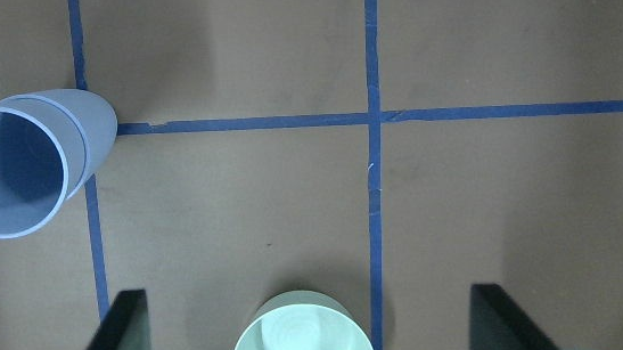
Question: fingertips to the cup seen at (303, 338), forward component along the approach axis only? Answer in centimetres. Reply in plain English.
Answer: Roughly 30.6 centimetres.

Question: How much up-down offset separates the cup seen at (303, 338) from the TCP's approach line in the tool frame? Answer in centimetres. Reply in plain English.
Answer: Move 18.2 centimetres down.

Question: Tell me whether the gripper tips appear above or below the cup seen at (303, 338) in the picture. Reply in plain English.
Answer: In the picture, the gripper tips are above the cup seen at (303, 338).

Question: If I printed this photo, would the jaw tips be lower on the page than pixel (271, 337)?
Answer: No.

